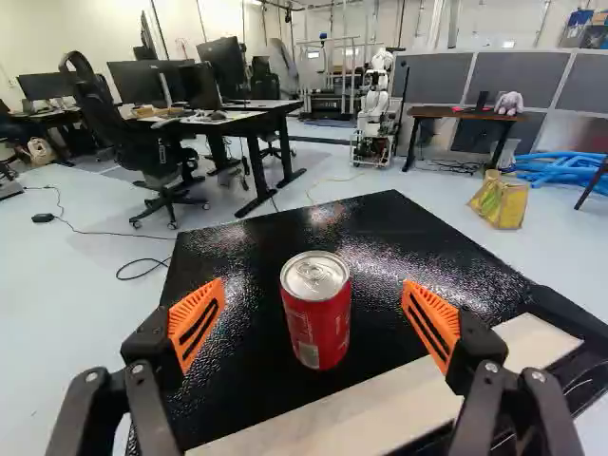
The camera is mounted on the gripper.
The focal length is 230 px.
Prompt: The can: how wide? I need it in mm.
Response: 53

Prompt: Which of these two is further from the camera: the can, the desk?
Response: desk

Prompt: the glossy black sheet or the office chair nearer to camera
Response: glossy black sheet

